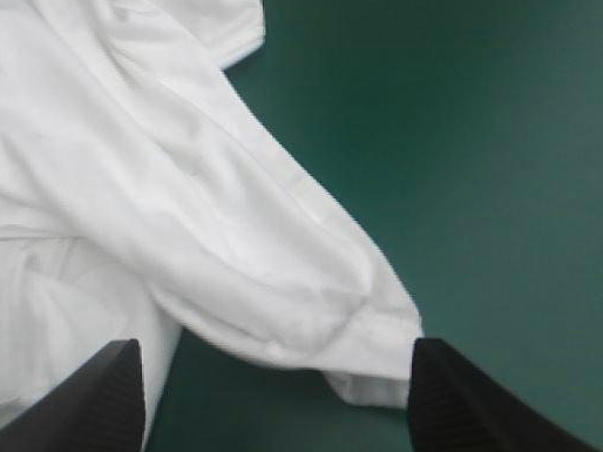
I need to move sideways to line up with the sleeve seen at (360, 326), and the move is 1.3 inches to the right.
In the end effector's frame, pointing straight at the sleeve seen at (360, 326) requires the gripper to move down.
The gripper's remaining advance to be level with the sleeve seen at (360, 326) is 3.1 inches.
